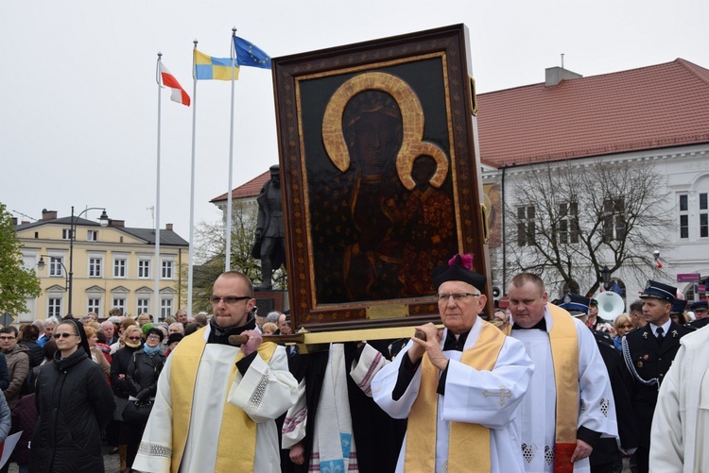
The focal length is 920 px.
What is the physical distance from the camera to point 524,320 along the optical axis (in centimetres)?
634

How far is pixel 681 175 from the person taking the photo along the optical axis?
4334 cm

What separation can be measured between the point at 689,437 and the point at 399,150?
2734 millimetres

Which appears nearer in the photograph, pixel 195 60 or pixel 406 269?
pixel 406 269

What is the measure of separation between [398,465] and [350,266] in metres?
1.59

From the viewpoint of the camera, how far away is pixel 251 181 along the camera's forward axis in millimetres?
58938

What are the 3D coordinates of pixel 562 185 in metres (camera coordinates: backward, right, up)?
(-42.22, 9.49, 2.34)

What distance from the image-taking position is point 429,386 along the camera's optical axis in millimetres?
4848

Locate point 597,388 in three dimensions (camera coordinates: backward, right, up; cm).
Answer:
(-620, 164, -102)

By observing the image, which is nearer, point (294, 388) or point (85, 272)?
point (294, 388)

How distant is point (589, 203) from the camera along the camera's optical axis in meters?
40.6

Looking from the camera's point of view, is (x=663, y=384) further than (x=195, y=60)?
No

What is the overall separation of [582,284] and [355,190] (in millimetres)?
35728

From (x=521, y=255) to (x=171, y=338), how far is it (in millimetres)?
33198

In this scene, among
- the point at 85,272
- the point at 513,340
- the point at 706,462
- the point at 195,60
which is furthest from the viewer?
the point at 85,272

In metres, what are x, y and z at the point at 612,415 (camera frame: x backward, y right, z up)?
(-6.16, 1.72, -1.20)

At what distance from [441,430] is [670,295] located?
4909mm

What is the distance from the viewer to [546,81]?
176 feet

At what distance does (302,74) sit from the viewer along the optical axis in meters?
6.16

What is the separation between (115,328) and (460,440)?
1249 cm

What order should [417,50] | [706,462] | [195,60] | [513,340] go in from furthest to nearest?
[195,60], [417,50], [513,340], [706,462]

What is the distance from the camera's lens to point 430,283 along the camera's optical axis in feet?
19.3

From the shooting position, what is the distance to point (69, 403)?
757cm
